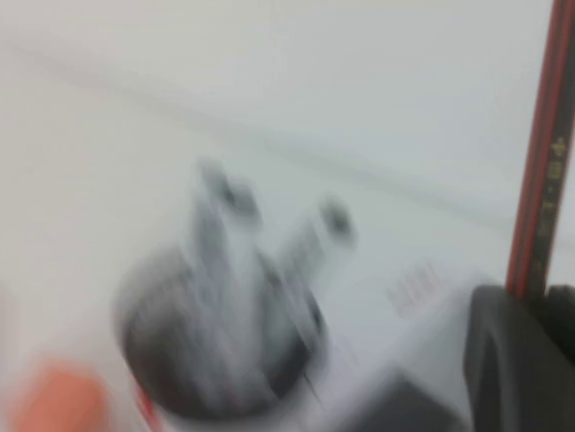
Question: Camera-to-point (x=193, y=402) range?
Answer: 27.0 cm.

Question: For this image, determine the depth of point (x=66, y=60).
Answer: 69.3 cm.

Question: I want to know how far the blurred pen holder located at (x=218, y=353) is from the camera.
Answer: 27.8 cm.

